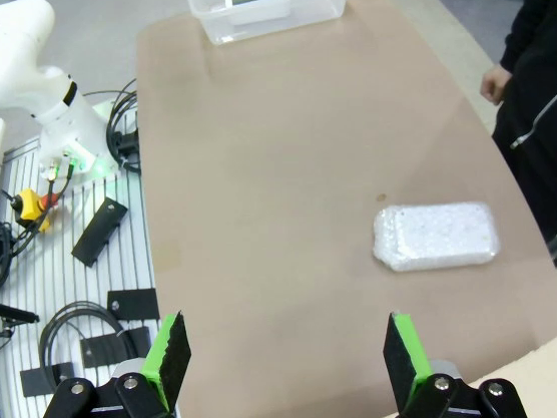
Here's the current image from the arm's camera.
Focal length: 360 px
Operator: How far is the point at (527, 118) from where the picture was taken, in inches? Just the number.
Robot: 21.4
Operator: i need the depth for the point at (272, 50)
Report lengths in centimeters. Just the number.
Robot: 68.1
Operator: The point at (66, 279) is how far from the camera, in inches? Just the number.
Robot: 26.8
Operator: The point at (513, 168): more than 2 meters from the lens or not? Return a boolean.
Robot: false
